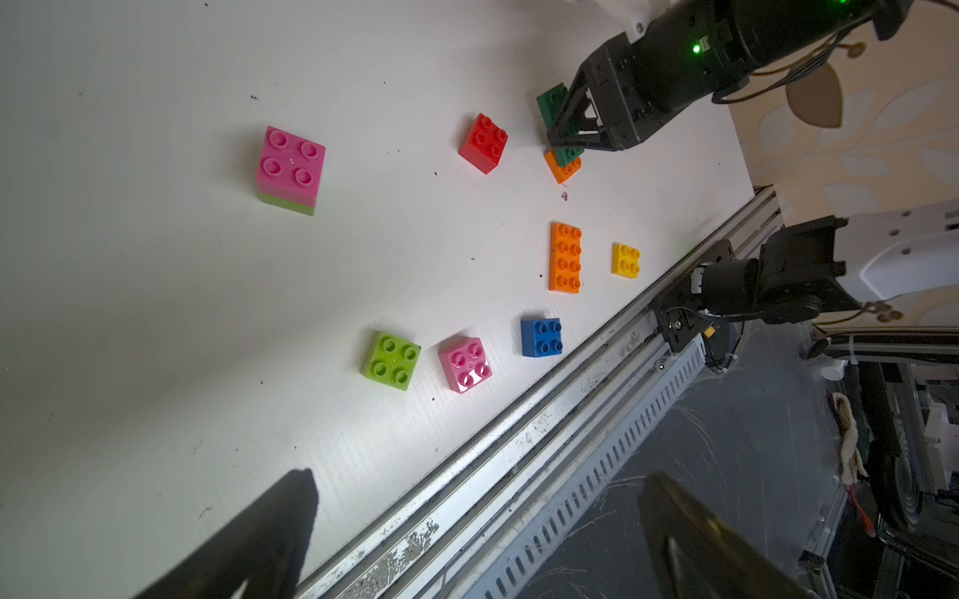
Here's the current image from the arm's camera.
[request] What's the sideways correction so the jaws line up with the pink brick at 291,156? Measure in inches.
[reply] left: 4.3 in
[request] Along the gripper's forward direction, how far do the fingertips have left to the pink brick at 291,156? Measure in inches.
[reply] 5.8 in
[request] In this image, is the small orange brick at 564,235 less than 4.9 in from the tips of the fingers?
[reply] no
